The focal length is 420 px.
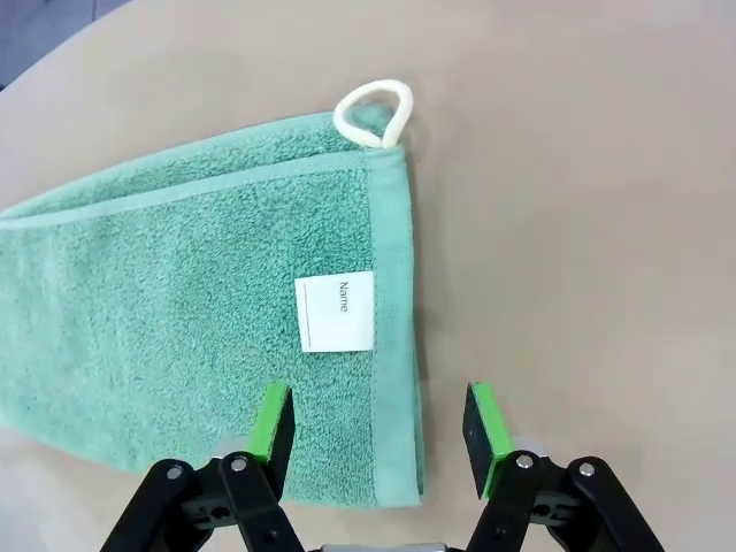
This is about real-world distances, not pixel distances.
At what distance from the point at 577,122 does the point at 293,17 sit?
0.133 metres

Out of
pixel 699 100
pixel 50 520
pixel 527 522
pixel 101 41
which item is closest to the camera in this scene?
pixel 527 522

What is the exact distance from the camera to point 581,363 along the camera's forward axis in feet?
0.539

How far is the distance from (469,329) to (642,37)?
155 millimetres

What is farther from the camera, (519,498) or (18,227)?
(18,227)

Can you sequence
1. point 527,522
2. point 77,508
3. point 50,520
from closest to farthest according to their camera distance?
point 527,522 < point 77,508 < point 50,520

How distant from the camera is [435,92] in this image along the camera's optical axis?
0.157 metres

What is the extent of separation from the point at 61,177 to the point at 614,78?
0.992 ft

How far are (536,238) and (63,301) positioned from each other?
272 mm

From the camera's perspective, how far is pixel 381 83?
0.155m

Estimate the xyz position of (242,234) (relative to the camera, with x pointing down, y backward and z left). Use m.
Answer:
(-0.023, -0.182, 0.058)

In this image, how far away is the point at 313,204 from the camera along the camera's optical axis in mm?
173

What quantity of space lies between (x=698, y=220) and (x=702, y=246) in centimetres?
1.2

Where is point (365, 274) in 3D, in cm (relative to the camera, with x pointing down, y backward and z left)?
(-0.5, -17.3, 0.2)

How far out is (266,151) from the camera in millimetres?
174

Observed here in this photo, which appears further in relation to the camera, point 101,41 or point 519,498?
point 101,41

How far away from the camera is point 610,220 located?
0.496ft

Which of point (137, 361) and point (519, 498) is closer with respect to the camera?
point (519, 498)

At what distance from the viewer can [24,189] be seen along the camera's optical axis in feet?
0.700

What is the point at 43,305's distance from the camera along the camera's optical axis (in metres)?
0.224

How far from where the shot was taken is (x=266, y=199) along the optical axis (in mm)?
177

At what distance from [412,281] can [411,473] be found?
8.7 centimetres

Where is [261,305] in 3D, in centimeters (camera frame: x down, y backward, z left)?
(0.9, -18.7, 5.0)
